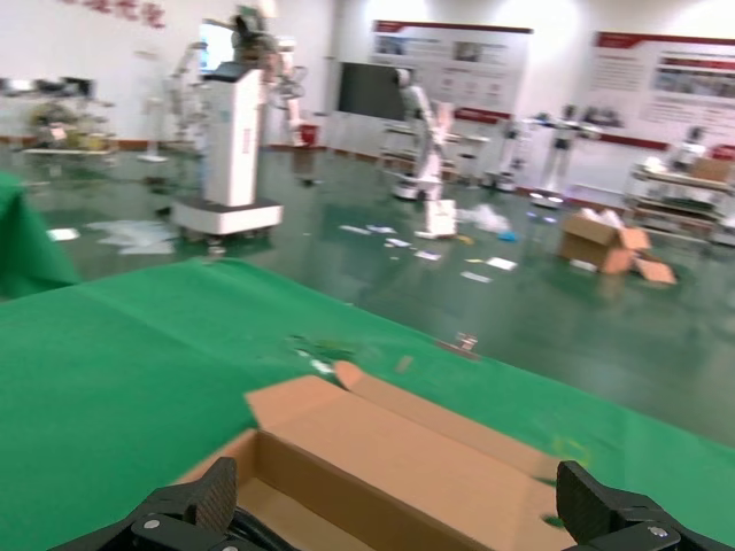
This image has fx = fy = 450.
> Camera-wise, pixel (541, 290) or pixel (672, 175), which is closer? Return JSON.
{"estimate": "pixel (541, 290)"}
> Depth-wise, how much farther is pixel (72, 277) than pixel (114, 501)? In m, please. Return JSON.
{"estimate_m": 0.98}
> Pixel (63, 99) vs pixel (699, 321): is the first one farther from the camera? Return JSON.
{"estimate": true}
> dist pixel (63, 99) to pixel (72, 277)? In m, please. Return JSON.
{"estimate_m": 4.50}
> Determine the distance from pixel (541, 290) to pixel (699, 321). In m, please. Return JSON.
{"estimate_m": 1.13}
